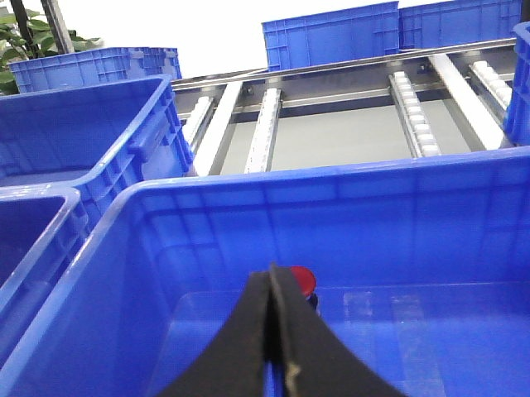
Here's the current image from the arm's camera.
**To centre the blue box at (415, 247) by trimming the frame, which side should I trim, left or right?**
left

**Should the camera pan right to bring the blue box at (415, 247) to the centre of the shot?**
yes

